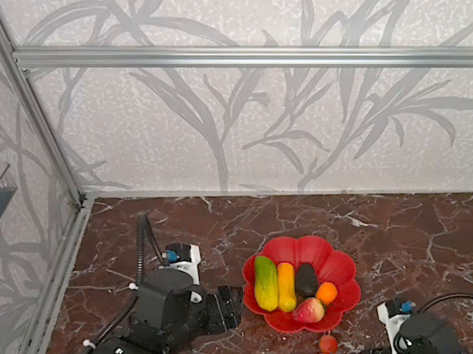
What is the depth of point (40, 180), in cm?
111.5
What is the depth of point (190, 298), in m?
0.632
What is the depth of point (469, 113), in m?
1.104
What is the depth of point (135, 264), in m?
1.101
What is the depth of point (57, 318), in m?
1.015
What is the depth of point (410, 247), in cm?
113.6
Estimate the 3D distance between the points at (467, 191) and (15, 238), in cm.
109.6
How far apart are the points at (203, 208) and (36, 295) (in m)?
0.438
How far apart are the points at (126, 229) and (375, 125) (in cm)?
65.7
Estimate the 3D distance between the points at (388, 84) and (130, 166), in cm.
66.0
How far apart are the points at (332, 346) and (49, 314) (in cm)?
62.1
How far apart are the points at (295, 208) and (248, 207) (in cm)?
11.9
